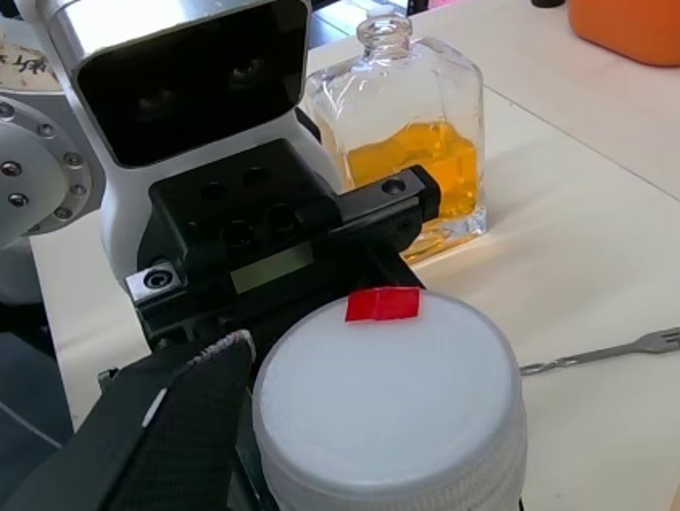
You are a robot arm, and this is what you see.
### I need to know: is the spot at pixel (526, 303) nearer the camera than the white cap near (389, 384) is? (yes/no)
No

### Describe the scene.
A robot gripper reaches over a pale tabletop, next to a white round lid with a piece of red tape on its edge. Behind it stands a clear glass bottle partly filled with amber liquid. A metal utensil with a twisted stem lies on the right, and part of an orange object shows at the top right.

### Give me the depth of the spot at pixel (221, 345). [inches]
From the viewpoint of this photo, the spot at pixel (221, 345) is 3.9 in away.

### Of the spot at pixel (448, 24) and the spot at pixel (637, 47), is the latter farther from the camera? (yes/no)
No

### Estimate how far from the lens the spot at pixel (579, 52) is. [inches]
The distance between the lens and the spot at pixel (579, 52) is 23.0 in.

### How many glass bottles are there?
One

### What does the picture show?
A close view of a robot gripper at a pale table with a white-lidded container, a glass bottle of amber liquid and a metal utensil.

